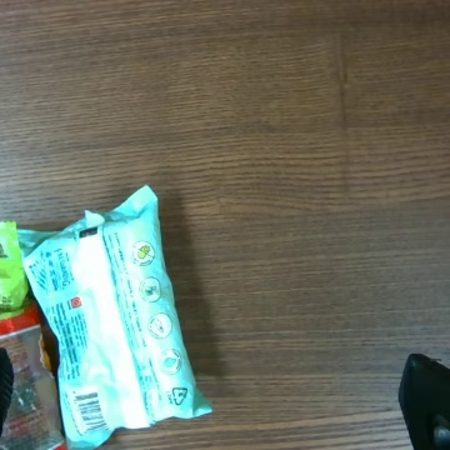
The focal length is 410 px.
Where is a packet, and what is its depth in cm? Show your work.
Location: (94, 266)
Opposite edges: (85, 217), (139, 426)
Apparent size = √((139 − 85)² + (426 − 217)²) = 216 px
Real size ≈ 11.2 cm
Distance from the camera = focal length × real size / apparent size = 410 × 11.2 / 216 = 21.3 cm
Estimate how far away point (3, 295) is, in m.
0.217
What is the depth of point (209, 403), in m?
0.234
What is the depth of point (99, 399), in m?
0.205
